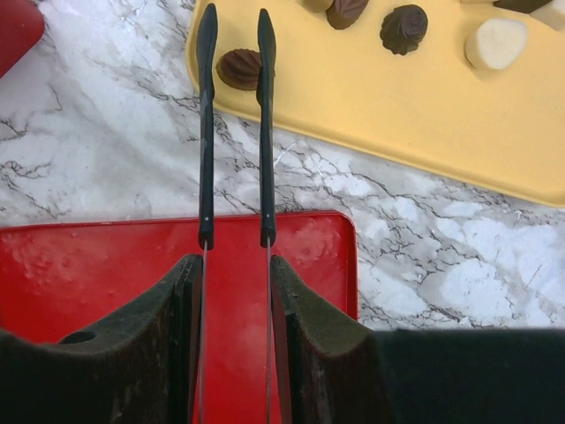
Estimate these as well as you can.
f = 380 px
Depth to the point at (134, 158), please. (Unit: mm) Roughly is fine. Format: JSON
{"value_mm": 242}
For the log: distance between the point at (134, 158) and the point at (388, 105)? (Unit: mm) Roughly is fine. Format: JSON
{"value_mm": 173}
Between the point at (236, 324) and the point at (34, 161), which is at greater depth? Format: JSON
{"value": "point at (236, 324)"}
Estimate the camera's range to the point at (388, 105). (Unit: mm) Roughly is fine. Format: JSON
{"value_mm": 265}
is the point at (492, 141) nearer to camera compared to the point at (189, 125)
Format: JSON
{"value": false}
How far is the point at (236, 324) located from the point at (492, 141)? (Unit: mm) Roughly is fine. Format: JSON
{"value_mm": 224}
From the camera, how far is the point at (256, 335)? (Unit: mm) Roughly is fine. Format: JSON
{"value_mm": 277}
